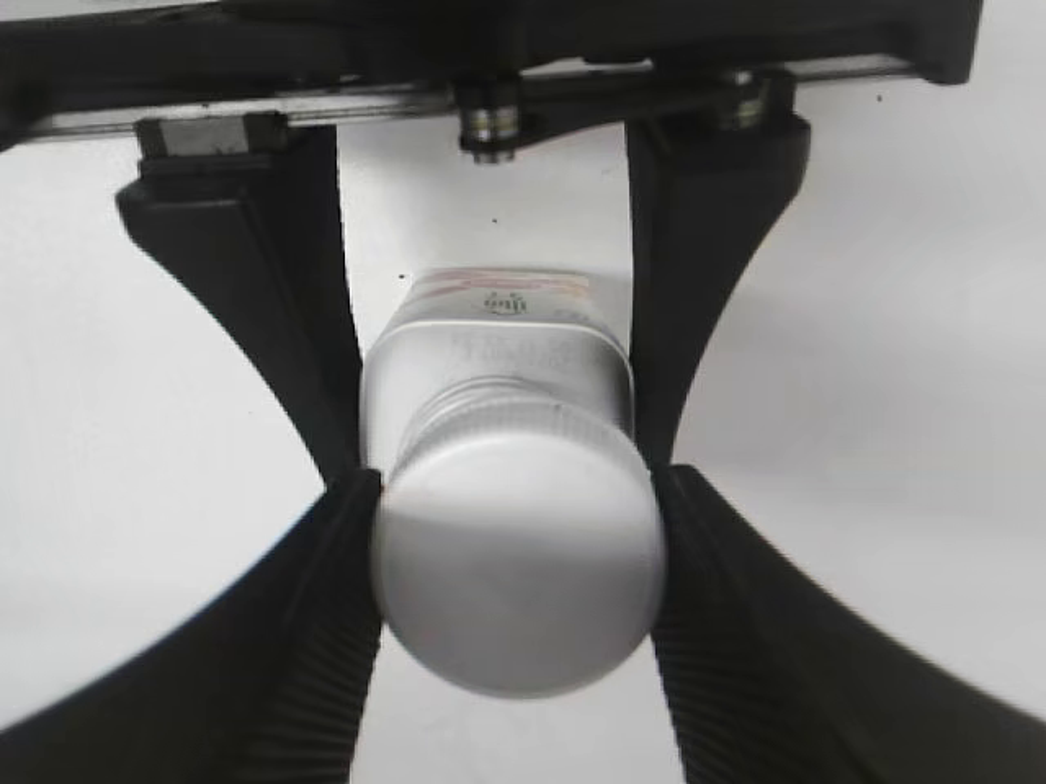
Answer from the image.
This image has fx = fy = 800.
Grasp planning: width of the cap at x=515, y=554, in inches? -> approximately 1.5 in
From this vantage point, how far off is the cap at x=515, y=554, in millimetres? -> approximately 101 mm
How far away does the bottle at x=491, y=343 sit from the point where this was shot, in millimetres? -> approximately 160 mm
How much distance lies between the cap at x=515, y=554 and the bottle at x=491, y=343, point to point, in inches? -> approximately 2.6 in
